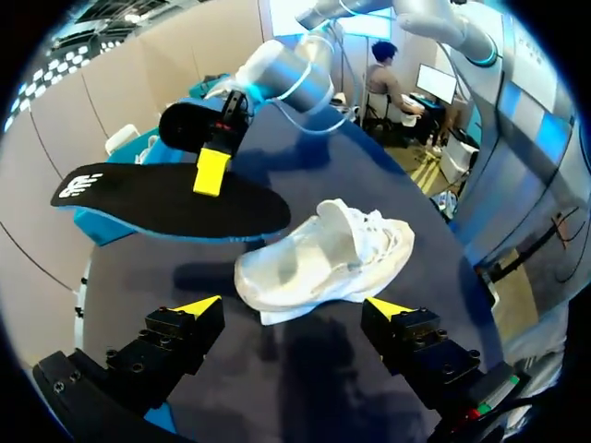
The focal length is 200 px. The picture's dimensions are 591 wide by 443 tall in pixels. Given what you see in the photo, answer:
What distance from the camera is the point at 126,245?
37.6 centimetres

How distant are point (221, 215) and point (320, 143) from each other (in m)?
0.50

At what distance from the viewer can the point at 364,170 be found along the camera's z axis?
0.47 meters

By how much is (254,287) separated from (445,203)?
1.16 m

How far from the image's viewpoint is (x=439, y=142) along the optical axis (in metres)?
1.80

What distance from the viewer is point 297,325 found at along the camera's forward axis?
0.27 m

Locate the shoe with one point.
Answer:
(323,254)

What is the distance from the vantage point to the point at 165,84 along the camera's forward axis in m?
1.53

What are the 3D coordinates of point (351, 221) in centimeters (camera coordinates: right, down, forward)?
(5.2, -0.4, 17.0)

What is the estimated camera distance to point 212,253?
13.88 inches

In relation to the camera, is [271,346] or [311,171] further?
[311,171]

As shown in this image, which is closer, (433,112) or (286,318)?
(286,318)

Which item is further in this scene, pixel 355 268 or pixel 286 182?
pixel 286 182

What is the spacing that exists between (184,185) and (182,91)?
2.57m

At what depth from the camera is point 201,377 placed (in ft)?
0.70

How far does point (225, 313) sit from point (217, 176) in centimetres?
23.2

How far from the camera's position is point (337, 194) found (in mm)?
421

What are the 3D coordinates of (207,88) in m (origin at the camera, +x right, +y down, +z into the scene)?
(-0.695, -1.109, 1.166)
